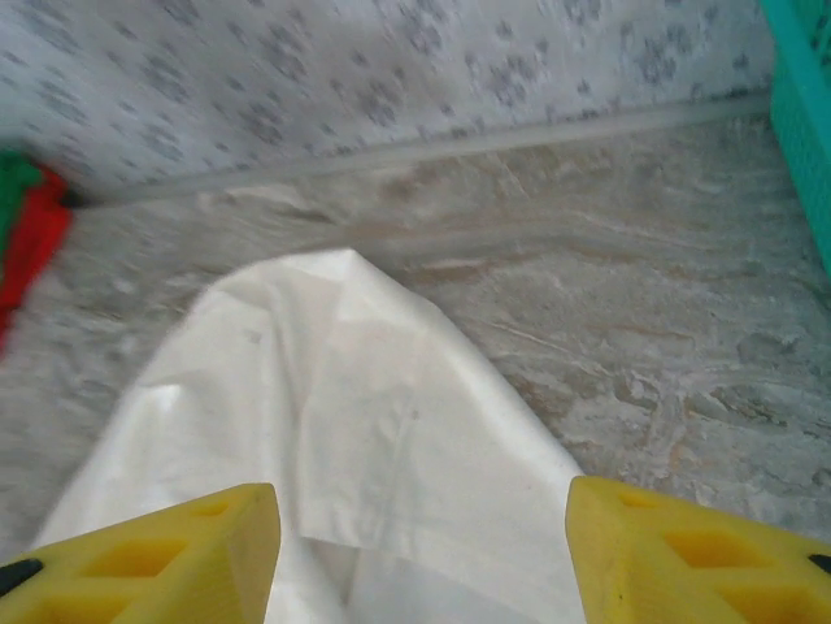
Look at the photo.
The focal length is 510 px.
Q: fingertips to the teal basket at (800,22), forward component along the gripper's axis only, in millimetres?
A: Approx. 247 millimetres.
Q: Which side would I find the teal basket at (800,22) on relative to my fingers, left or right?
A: Right.
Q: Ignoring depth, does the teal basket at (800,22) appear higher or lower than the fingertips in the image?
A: Higher.
